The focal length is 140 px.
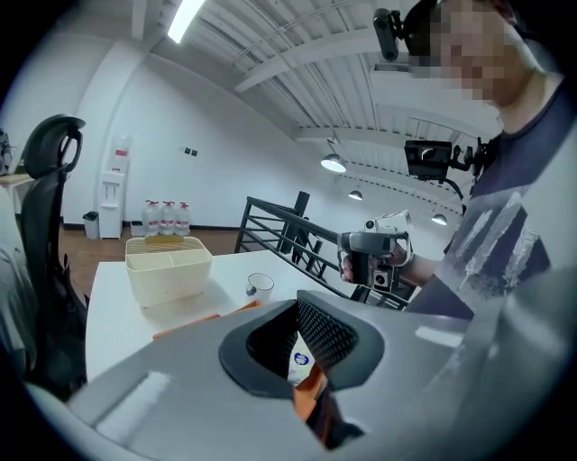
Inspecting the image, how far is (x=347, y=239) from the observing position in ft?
0.73

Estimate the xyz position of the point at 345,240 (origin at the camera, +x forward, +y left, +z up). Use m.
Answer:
(0.228, -0.097, -0.018)

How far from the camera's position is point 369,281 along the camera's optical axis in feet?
0.70

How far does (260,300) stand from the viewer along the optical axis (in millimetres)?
409

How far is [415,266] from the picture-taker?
7.75 inches

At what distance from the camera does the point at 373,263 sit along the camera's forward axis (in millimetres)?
209

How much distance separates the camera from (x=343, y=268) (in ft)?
0.77

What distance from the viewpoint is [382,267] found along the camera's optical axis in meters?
0.21

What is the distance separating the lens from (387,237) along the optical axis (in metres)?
0.18

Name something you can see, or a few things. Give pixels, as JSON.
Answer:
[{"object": "tissue pack", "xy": [300, 357]}]

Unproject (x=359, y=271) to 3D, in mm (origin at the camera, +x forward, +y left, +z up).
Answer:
(221, -122, -73)
